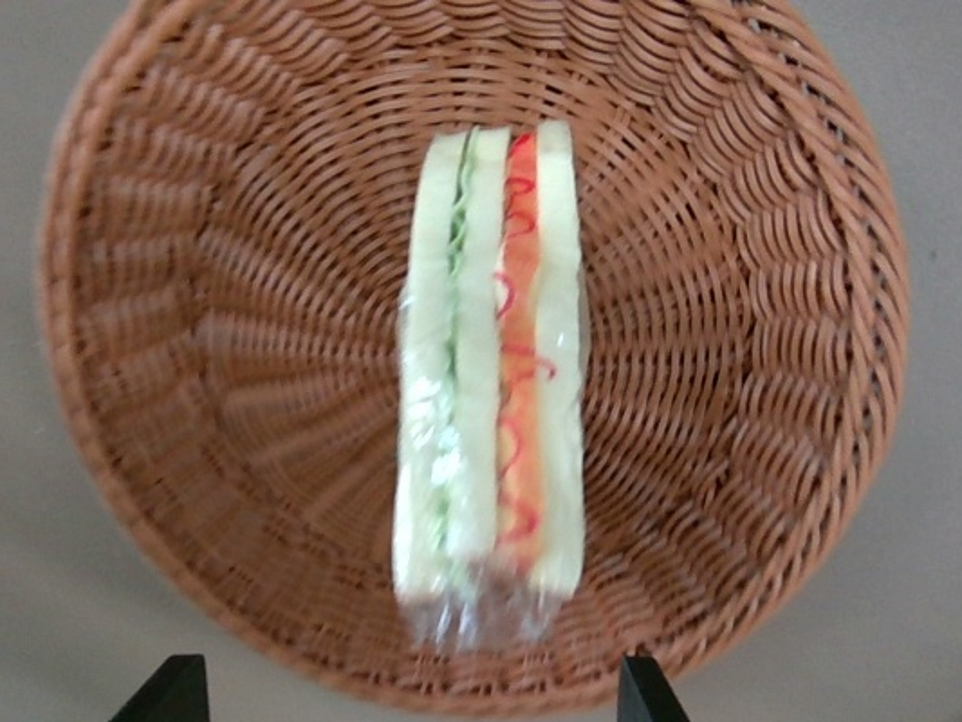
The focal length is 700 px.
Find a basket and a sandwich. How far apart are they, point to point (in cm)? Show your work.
Basket: at (213, 361), depth ≈ 29.1 cm
Sandwich: at (493, 361), depth ≈ 18.8 cm
Difference in the image plane ≈ 11.4 cm
Depth difference = 29.1 − 18.8 = 10.3 cm
Total distance = √(difference in the image plane² + depth difference²) = √(11.4² + 10.3²) = 15.4 cm
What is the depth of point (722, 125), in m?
0.218
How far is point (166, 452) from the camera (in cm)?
28.6
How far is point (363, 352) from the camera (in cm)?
28.4
